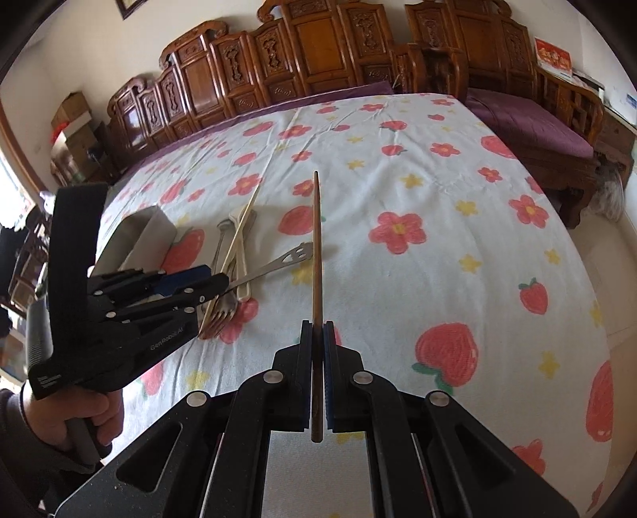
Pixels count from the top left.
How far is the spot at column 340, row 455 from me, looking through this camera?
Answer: Maybe 12.8 centimeters.
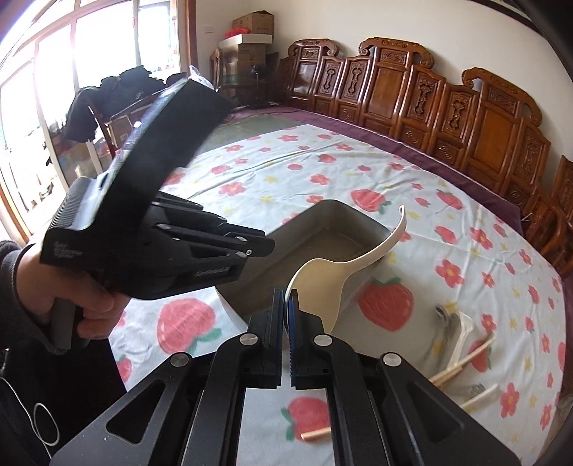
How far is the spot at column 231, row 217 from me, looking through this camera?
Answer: Maybe 36.6 centimeters.
